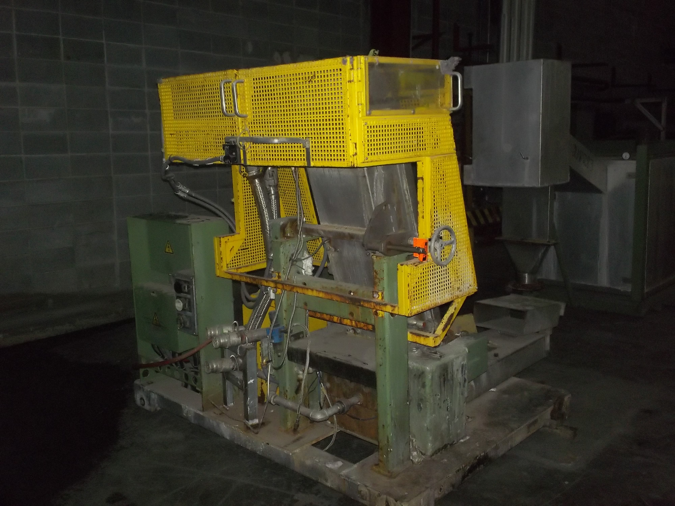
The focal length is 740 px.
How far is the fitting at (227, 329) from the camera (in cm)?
414.8
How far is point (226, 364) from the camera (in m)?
4.09
